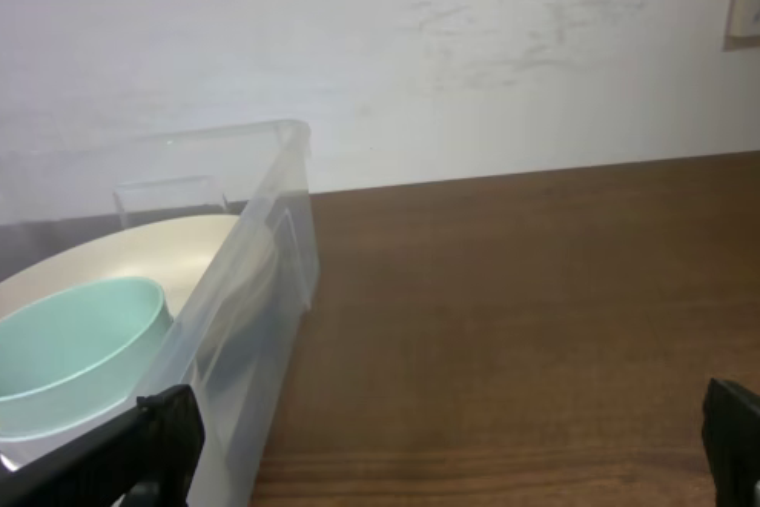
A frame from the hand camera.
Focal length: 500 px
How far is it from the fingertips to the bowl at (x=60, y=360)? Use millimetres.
~220 mm.
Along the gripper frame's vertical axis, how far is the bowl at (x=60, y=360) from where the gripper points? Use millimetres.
Down 78 mm.
